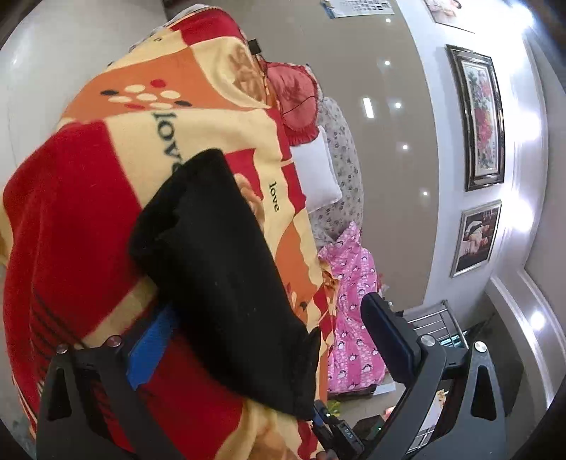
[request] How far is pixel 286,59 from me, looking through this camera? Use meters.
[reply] approx. 1.067 m
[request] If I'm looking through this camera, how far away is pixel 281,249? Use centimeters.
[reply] approx. 39.4 cm
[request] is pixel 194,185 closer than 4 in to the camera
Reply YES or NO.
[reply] NO
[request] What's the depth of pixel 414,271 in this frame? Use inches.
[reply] approx. 71.7 in
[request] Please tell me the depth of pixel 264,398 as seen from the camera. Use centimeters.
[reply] approx. 14.6 cm
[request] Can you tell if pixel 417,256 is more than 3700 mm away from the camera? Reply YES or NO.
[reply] NO
